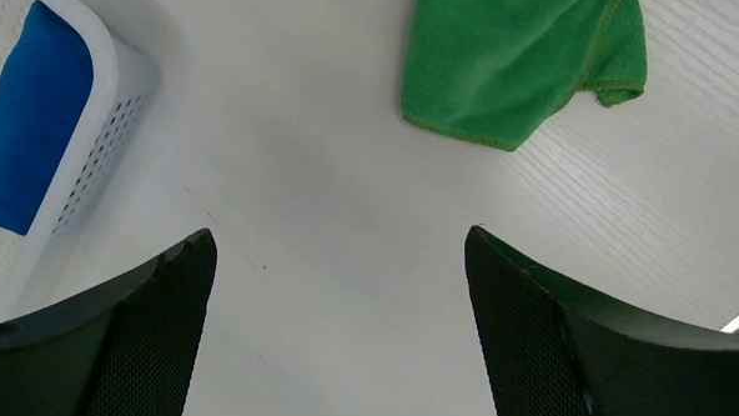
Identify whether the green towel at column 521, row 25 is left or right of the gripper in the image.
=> right
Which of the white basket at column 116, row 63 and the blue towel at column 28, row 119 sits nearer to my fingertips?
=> the white basket
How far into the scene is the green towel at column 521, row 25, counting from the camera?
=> ~27.8 cm
